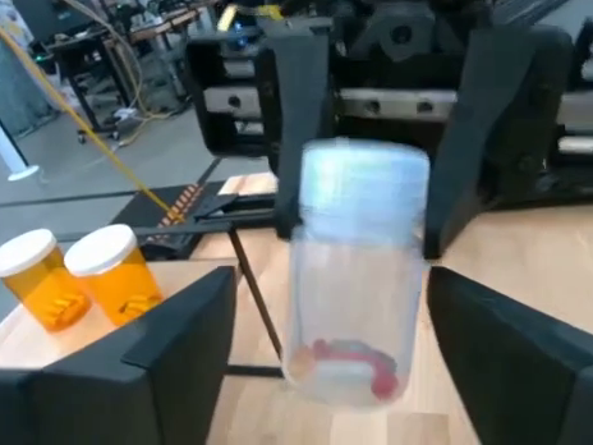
the slim orange bottle at (26,261) camera depth (m) = 0.279
left/right shift for the slim orange bottle at (26,261) (m; positive means right) = -0.191
